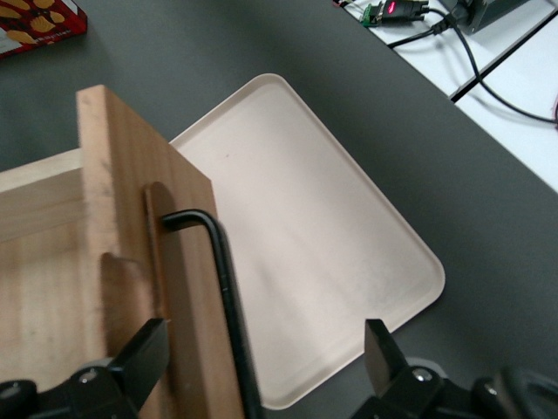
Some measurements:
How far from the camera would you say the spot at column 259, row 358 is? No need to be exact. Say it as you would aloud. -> Forty-one centimetres.
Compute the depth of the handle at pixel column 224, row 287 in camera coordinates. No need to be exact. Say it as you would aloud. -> Sixteen centimetres.
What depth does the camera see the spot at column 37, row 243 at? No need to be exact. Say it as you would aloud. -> Thirty centimetres.
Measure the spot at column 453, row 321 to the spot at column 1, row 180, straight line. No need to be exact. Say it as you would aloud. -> Forty-six centimetres.
